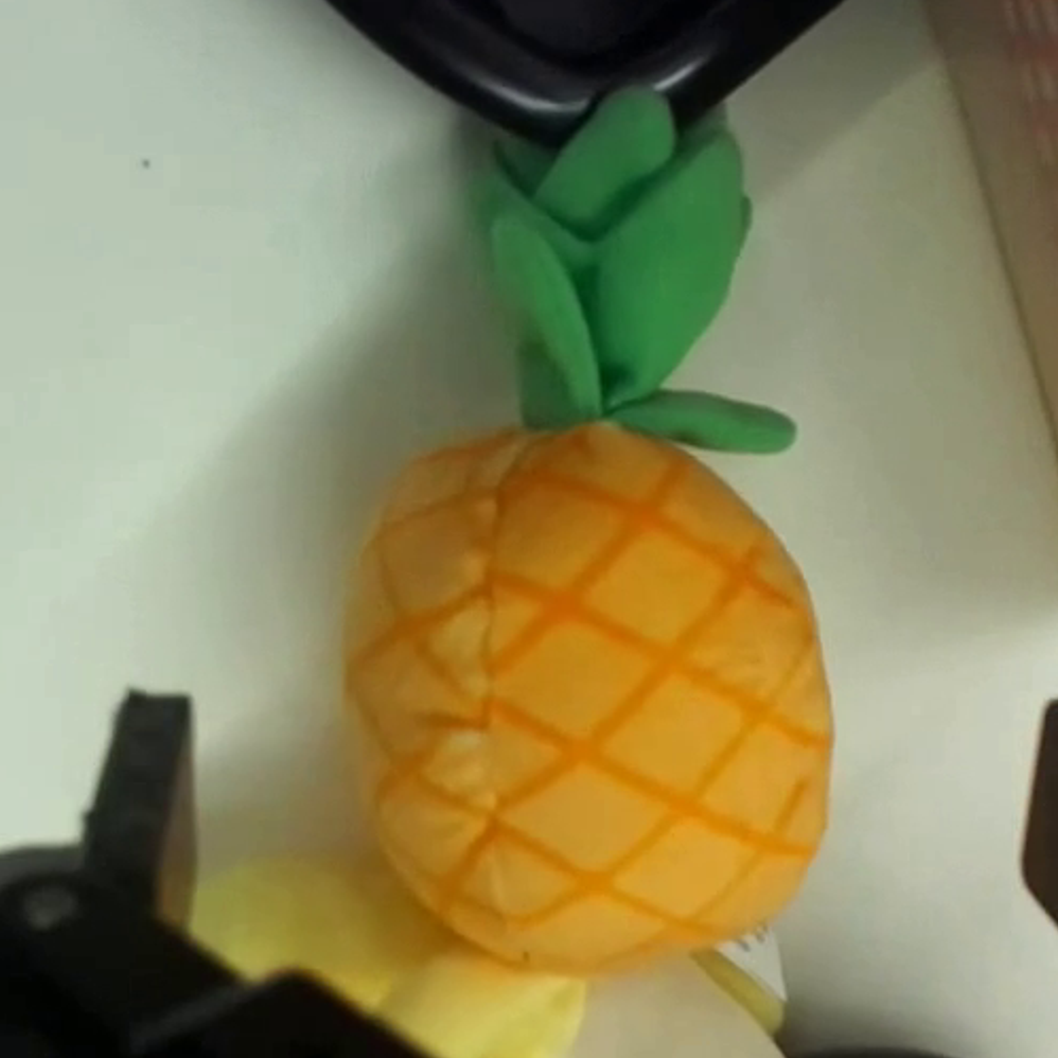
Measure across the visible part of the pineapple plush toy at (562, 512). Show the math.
Actual size ~ 14.8 cm
Opposite edges: (513, 145), (623, 964)
Size in the image = sqrt((623 - 513)**2 + (964 - 145)**2) = 826 px
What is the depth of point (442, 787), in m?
0.25
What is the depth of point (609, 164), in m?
0.27
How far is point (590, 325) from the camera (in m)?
0.27
